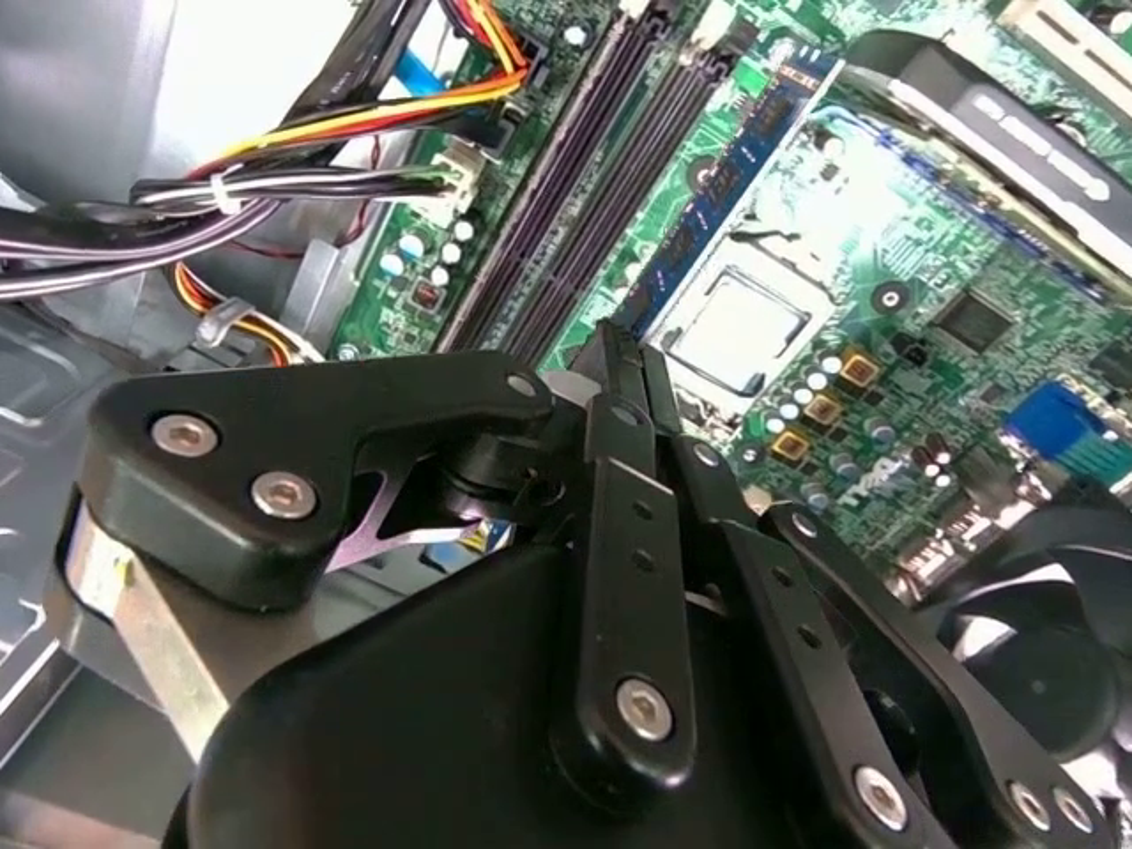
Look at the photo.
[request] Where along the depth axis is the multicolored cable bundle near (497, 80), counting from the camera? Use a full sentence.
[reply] The estimated depth of the multicolored cable bundle near (497, 80) from the camera is 17.6 centimeters.
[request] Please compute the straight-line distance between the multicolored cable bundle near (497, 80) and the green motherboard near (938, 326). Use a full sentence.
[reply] The estimated distance from the green motherboard near (938, 326) to the multicolored cable bundle near (497, 80) is 16.4 centimeters.
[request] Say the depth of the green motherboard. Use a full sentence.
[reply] From where the picture was taken, the green motherboard is about 23.5 centimeters away.
